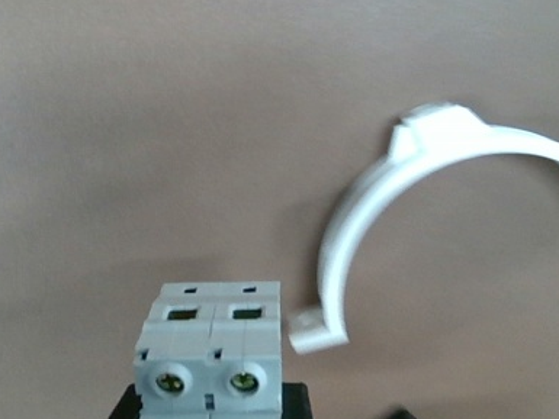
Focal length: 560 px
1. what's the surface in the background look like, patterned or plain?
Plain brown, no obvious pattern
2. If you measured from the camera, would the spot at x=315, y=315 or the breaker located at x=211, y=415 be closer?
Should be the breaker located at x=211, y=415.
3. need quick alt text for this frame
A white two-screw electrical module and a curved white plastic part on a plain brown surface.
4. If I'm looking through this camera, how far away is the point located at x=445, y=139 in cm?
Somewhere near 20 cm.
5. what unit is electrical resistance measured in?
Ohms
6. Any idea how far the point located at x=445, y=139 is from the breaker located at x=211, y=415 in cm?
Around 12 cm.
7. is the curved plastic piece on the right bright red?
No, the curved piece is white.
